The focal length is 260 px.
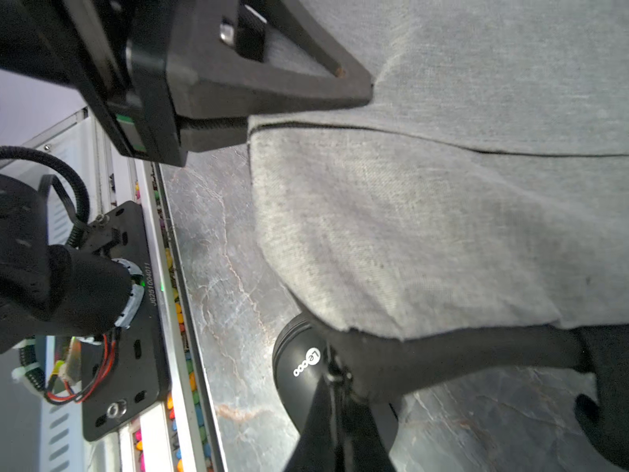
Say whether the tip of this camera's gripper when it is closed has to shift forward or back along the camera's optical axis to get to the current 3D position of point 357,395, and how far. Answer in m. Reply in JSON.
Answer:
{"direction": "back", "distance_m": 0.026}

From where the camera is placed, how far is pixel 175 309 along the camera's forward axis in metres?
0.25

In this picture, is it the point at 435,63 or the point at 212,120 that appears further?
the point at 435,63

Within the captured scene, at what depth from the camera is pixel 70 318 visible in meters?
0.20

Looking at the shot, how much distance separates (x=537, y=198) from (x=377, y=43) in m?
0.10

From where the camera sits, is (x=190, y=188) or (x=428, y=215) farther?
(x=190, y=188)

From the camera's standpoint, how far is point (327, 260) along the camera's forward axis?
78 millimetres

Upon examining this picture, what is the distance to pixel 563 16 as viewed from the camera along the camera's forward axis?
0.435ft

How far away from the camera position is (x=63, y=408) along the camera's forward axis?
24.6 centimetres

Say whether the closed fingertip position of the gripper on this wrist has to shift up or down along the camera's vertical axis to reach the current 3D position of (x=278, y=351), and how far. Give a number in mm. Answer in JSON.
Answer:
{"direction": "down", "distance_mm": 23}

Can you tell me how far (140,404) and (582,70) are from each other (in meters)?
0.35

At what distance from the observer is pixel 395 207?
92mm

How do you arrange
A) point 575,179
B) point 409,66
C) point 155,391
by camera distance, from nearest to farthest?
point 575,179
point 409,66
point 155,391

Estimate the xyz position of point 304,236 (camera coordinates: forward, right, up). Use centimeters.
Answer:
(8.1, -0.3, 0.0)

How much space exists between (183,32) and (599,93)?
0.18m

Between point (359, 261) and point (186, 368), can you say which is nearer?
point (359, 261)

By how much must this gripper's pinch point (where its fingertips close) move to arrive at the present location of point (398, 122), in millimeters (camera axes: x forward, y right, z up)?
(13, 28, 94)

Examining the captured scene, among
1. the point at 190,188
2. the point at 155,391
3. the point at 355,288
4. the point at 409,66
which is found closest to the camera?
the point at 355,288

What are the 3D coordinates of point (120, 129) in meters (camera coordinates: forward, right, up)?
(0.104, -0.072, 0.037)

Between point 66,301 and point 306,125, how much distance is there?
8.23 inches

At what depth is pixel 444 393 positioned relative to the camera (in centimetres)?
16.6

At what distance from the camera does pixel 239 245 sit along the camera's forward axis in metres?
0.26

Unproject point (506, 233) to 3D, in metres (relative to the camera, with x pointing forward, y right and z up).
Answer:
(0.086, 0.066, 0.001)

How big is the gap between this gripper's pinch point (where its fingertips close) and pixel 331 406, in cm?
2.4

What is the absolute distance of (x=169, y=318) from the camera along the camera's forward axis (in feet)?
0.81
